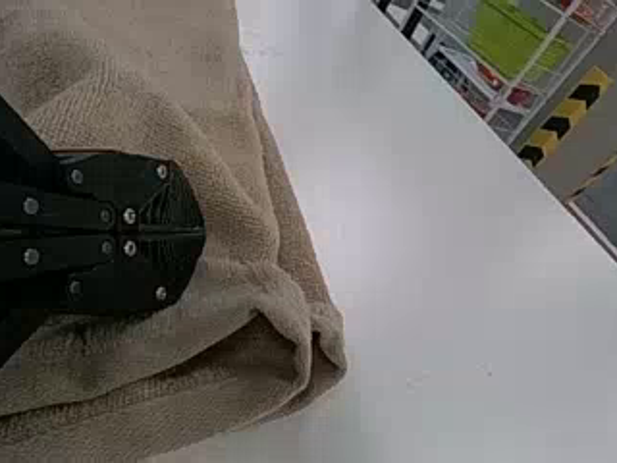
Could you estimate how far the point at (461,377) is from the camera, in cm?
approx. 22.0 cm
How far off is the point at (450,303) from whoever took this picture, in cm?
approx. 25.9 cm
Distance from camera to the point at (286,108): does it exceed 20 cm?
yes
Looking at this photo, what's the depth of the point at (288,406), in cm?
approx. 17.5 cm
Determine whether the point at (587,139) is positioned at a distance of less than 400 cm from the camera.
yes
